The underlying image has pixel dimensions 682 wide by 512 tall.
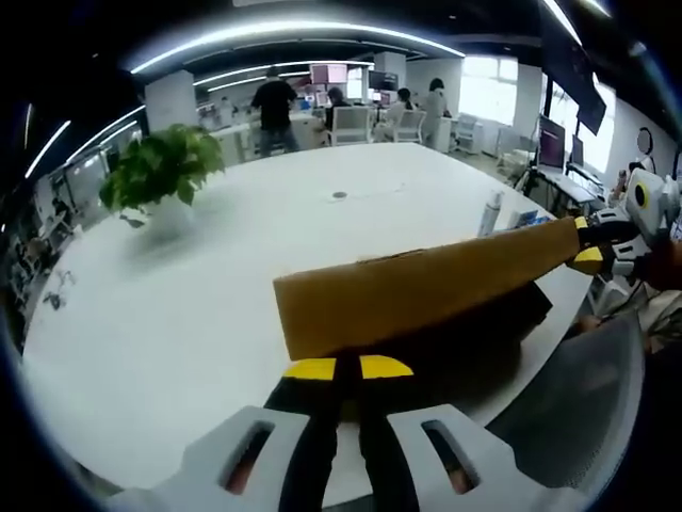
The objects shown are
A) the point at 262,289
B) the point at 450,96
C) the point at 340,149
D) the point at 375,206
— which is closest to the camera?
the point at 262,289

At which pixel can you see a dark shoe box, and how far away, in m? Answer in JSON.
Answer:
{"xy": [480, 341], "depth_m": 0.262}

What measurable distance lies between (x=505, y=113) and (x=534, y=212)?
15.481 ft

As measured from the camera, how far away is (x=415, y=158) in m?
0.92

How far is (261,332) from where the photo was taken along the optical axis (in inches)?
11.27

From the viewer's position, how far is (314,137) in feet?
9.24

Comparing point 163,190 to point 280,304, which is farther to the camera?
point 163,190

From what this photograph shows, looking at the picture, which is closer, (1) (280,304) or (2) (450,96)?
(1) (280,304)

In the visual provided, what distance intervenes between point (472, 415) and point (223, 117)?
582.2 cm

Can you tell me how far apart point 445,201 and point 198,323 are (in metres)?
0.65

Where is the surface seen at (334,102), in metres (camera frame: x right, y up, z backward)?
(-0.191, 1.853, -2.314)

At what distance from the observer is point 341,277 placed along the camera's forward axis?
10.5 cm

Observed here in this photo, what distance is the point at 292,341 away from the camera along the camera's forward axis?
98 millimetres

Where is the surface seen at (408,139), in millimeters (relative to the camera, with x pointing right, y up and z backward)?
(876, 1697, -2947)

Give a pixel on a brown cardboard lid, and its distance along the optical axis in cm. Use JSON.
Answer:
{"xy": [426, 288], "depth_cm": 11.1}

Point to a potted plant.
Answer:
[160,176]

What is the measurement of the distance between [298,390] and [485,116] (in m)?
5.51

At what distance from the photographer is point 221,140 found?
2.39 metres

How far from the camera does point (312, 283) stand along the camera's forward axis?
102mm

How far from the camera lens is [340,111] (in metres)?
2.21

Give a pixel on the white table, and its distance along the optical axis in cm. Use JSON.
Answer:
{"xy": [192, 320], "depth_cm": 29.0}
